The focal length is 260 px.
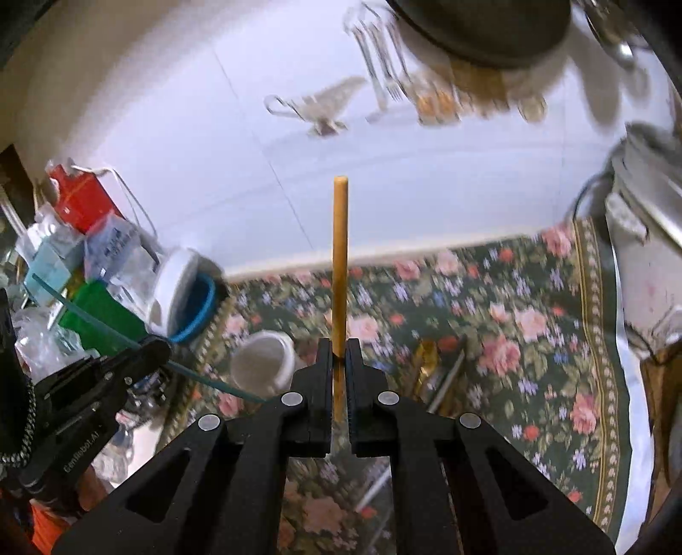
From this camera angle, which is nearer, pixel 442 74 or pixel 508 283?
pixel 442 74

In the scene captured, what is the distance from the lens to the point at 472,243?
0.378 meters

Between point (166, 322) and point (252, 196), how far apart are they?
10.75 inches

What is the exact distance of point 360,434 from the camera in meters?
0.069

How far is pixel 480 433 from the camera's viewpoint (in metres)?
0.059

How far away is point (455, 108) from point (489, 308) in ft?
0.930

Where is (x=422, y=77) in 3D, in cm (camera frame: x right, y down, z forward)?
(10.6, -24.3, 22.8)

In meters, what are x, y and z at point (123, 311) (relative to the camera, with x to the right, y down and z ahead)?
(-0.453, 0.063, 0.432)

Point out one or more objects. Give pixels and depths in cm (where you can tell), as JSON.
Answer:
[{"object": "white cup", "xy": [267, 359], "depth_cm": 33.7}, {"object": "flowered cloth", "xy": [490, 299], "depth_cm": 35.2}, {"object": "tan stick", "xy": [340, 265]}]

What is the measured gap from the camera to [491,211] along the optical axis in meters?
0.347

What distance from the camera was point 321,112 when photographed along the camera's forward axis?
0.286m

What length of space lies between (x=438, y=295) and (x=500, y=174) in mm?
211

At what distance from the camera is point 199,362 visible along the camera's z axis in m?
0.463

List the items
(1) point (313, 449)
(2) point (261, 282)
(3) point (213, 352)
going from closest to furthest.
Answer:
(1) point (313, 449) → (3) point (213, 352) → (2) point (261, 282)

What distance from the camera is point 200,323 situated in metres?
0.476

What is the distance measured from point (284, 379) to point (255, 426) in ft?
0.750

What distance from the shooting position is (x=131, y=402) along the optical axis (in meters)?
0.361

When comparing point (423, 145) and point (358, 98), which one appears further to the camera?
point (423, 145)
